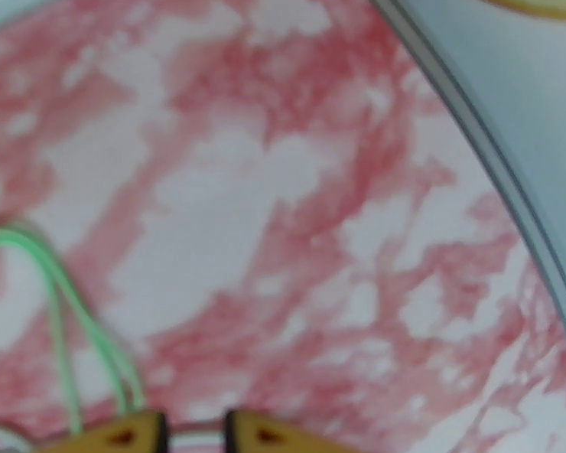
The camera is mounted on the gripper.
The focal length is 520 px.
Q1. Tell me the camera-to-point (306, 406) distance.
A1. I'd say 23.8 centimeters.

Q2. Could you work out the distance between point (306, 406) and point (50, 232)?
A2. Approximately 15.2 centimeters.

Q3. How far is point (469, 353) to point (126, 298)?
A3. Just about 18.2 centimeters.

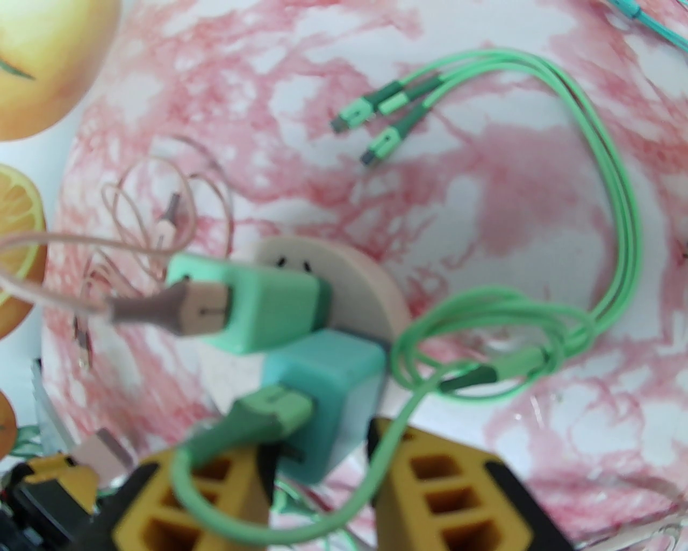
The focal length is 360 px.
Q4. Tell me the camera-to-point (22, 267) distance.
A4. I'd say 36.5 centimeters.

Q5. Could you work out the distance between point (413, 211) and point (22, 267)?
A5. Approximately 51.3 centimeters.

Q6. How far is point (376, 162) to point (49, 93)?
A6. Just about 43.4 centimeters.

